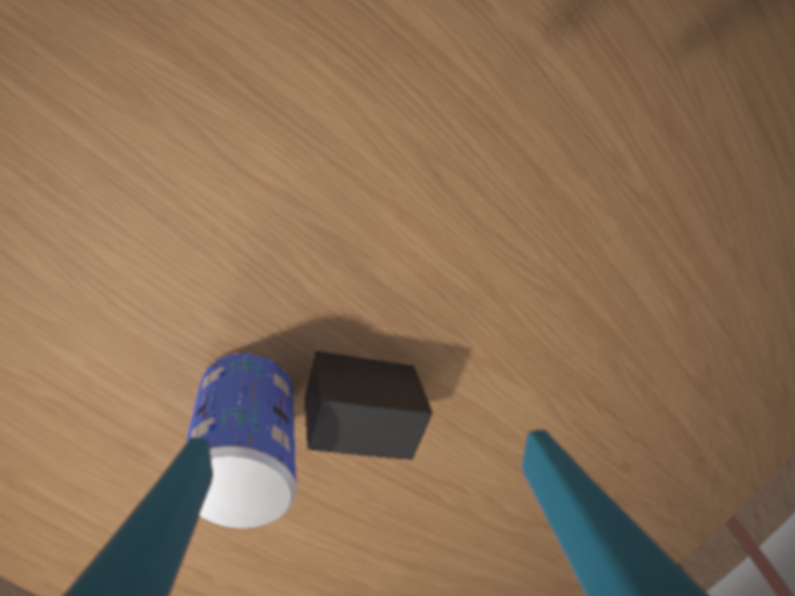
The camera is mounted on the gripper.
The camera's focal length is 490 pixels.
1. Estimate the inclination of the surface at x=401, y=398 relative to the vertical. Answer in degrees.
approximately 0°
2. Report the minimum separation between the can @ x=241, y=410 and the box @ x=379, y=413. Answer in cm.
approximately 1 cm
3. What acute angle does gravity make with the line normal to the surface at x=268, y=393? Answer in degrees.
approximately 90°
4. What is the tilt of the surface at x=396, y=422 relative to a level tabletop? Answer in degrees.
approximately 0°
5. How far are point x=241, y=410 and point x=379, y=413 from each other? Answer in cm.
approximately 9 cm
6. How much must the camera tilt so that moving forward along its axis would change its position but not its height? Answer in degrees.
approximately 62°
